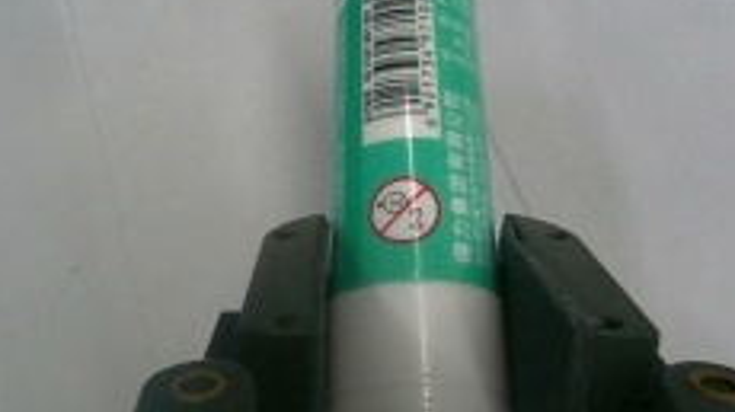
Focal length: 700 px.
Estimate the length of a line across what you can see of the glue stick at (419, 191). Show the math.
Actual span ≈ 2.1 cm
Endpoints: (336, 195), (489, 188)
Span in pixels = √((489 - 336)² + (195 - 188)²) = 153 px
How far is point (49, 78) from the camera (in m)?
0.183
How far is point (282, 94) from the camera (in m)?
0.175
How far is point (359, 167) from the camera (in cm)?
9.6
